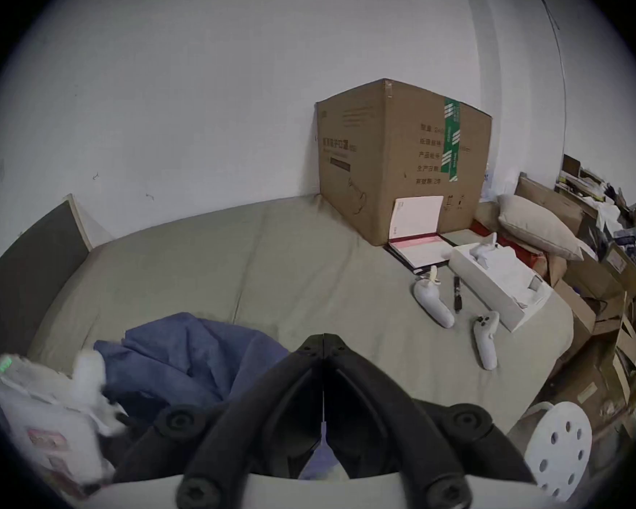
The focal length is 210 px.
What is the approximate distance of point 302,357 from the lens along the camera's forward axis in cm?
8.5

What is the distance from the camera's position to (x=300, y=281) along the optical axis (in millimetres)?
505

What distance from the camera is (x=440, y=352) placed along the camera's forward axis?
1.038 feet

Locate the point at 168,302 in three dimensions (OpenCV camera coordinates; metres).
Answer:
(-0.389, 0.126, 0.435)

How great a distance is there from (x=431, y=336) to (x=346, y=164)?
62.9cm

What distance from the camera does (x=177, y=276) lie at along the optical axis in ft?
1.733

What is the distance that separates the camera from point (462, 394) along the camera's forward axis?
0.782 feet

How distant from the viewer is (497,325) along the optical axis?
0.300m

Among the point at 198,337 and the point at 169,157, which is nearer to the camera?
the point at 198,337

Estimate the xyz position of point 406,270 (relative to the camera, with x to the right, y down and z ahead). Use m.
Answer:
(0.239, 0.044, 0.525)

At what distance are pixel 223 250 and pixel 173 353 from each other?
0.396 metres

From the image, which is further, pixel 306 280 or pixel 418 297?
pixel 306 280

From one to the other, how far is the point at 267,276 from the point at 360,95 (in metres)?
0.596

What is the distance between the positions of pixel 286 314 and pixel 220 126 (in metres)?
0.894

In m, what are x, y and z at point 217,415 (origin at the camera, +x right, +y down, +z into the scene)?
(-0.033, 0.052, 0.048)

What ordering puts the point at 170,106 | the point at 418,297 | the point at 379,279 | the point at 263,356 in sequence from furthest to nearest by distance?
the point at 170,106, the point at 379,279, the point at 418,297, the point at 263,356

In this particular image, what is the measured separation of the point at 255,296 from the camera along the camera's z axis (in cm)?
46.1

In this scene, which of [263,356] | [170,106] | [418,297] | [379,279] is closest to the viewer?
[263,356]

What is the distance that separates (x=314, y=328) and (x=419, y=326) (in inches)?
8.44

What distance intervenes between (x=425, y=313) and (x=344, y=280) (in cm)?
20.9

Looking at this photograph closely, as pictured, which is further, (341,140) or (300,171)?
(300,171)

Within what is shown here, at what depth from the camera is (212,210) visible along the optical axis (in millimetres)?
977

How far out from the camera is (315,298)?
453 mm
